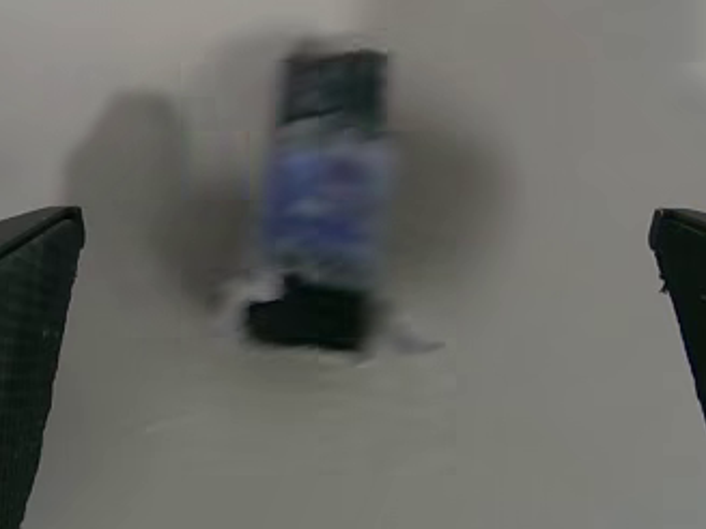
What's the z-distance of pixel (317, 394) from the camera? A rough figure will do. 12 cm.
Please tell me the depth of pixel (375, 16) as seen from the camera. A rough figure will do. 12 cm.
Looking at this photo, what's the depth of pixel (433, 145)? A rough figure will do. 12 cm.
Distance of pixel (18, 192) from the lens? A rough figure will do. 12 cm.
I need to know: is pixel (700, 20) over 29 cm from the camera? No.
What depth does the camera see pixel (438, 3) at? A rough figure will do. 12 cm.
